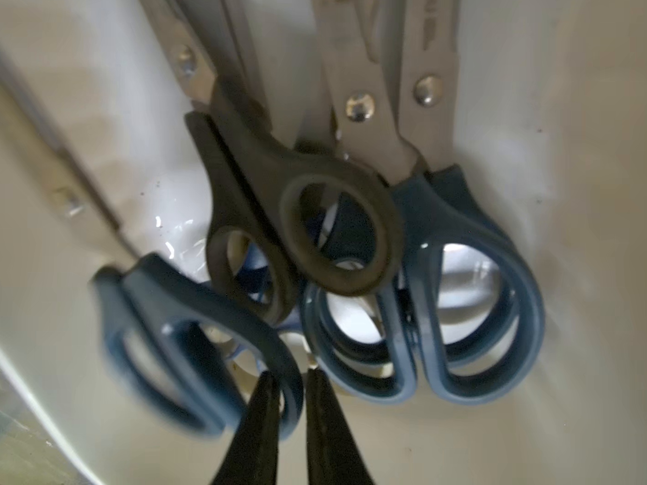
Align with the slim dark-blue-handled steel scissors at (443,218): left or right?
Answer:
Right!
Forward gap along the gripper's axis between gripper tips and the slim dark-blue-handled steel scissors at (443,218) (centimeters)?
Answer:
0.8 centimeters from the fingertips.
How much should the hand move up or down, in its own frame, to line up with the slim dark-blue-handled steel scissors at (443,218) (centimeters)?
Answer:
It's 5.1 centimeters up in the gripper's frame.
